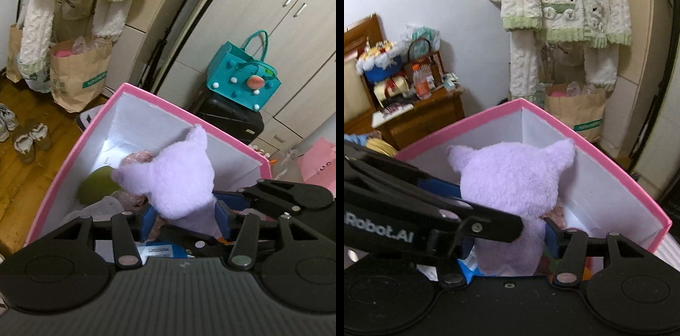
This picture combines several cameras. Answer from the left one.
the pink box at (61, 179) depth from viewpoint:
0.120 m.
point (151, 50) depth from viewpoint:
1.028 m.
point (221, 39) depth from viewpoint:
0.709 m.
point (276, 9) depth from viewpoint:
0.523 m.
point (256, 105) depth from viewpoint:
0.788 m.
point (197, 235) depth from viewpoint:
0.138 m.
estimated depth of point (155, 6):
0.703 m.
depth to point (301, 142):
1.103 m.
